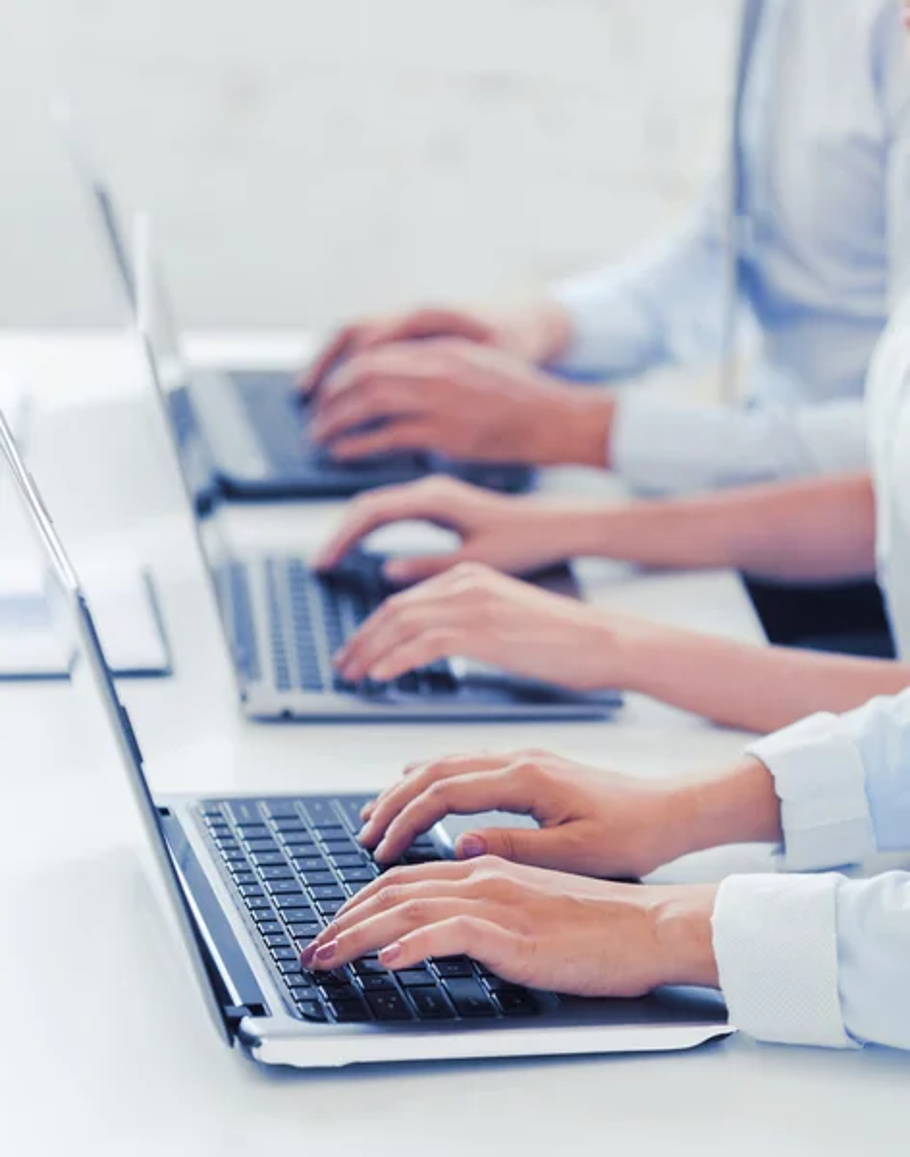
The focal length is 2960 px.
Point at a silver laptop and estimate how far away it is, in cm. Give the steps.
Pixel: (319, 604)
Endpoints: (133, 261), (600, 716)
Span in the image = sqrt((600 - 133)^2 + (716 - 261)^2) = 652 px
Physical span: about 36.0 cm
Distance from the camera = focal length * physical span / span in the image = 2960 * 36.0 / 652 = 163.4 cm
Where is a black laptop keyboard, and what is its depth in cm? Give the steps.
Pixel: (309, 893)
Endpoints: (209, 801), (509, 1017)
Span in the image = sqrt((509 - 209)^2 + (1017 - 801)^2) = 370 px
Physical span: about 16.7 cm
Distance from the camera = focal length * physical span / span in the image = 2960 * 16.7 / 370 = 133.6 cm
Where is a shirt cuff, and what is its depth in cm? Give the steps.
Pixel: (781, 959)
Endpoints: (762, 876), (801, 1044)
Span in the image = sqrt((801 - 762)^2 + (1044 - 876)^2) = 172 px
Physical span: about 7.5 cm
Distance from the camera = focal length * physical span / span in the image = 2960 * 7.5 / 172 = 129.1 cm
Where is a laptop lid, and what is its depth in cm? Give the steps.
Pixel: (180, 442)
Endpoints: (137, 215), (238, 681)
Span in the image = sqrt((238 - 137)^2 + (681 - 215)^2) = 477 px
Physical span: about 28.1 cm
Distance from the camera = focal length * physical span / span in the image = 2960 * 28.1 / 477 = 174.4 cm
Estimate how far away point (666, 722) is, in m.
1.581
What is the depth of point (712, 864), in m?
1.416
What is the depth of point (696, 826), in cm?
139.9
